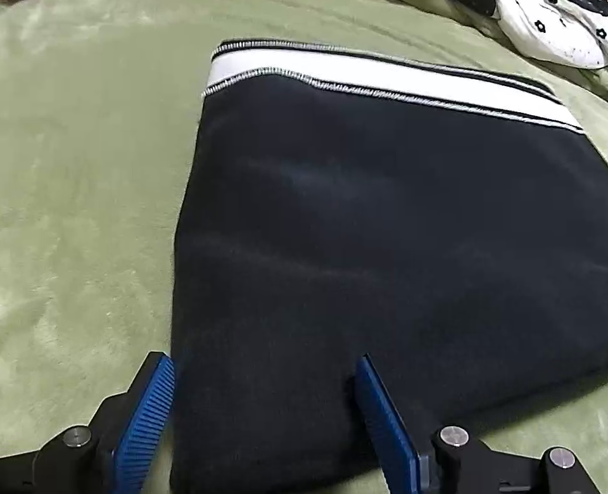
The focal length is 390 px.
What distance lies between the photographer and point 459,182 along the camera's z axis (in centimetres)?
21.1

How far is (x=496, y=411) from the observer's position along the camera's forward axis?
5.29 inches

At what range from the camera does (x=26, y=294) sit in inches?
6.27

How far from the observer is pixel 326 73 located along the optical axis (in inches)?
9.81

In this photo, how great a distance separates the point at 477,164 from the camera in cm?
22.2

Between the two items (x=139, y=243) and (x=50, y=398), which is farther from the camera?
(x=139, y=243)

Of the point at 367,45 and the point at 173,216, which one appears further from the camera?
the point at 367,45

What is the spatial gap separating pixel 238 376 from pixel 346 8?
0.589m

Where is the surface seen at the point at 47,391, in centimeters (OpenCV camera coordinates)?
(-10.8, 6.2, 13.1)

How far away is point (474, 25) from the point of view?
63.7cm

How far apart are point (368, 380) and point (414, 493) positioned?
4.3 cm

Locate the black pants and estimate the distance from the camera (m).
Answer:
[405, 253], 0.171 m

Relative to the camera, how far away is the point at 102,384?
0.460 feet

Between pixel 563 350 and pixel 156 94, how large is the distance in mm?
329

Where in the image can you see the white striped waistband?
(386, 78)

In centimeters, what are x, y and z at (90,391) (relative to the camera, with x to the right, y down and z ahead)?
(-8.8, 6.0, 13.7)

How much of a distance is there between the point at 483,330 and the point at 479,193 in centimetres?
9.5

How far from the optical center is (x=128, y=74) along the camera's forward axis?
310mm

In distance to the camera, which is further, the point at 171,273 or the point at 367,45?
the point at 367,45
